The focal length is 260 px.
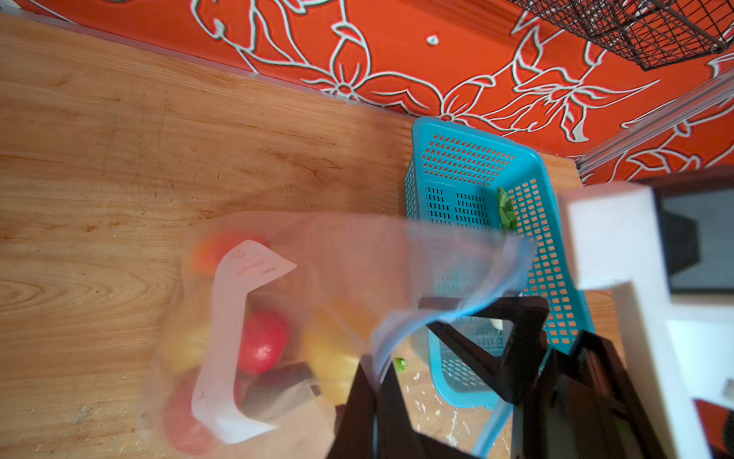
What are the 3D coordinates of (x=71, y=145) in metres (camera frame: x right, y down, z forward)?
(-0.369, -0.085, 0.314)

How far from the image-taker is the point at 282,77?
1.565ft

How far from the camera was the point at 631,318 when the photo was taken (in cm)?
8.6

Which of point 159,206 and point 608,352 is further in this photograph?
point 159,206

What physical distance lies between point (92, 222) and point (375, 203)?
0.358 metres

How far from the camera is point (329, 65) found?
460 mm

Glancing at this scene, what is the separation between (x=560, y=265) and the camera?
40.0cm

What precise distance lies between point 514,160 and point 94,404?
2.057ft

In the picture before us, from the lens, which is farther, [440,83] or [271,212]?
[440,83]

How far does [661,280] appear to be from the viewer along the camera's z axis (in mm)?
76

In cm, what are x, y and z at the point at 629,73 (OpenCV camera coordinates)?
(49.8, -26.7, 49.8)

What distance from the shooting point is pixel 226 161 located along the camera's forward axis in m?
0.373

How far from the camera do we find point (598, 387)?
11.0 centimetres

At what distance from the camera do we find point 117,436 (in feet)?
0.801

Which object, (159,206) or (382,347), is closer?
(382,347)

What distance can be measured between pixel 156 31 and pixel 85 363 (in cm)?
43.7

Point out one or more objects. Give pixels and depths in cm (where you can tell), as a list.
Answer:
- blue basket (546, 239): 42.3 cm
- white label (239, 318)
- clear bag (338, 254)

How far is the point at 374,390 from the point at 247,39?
0.511 m
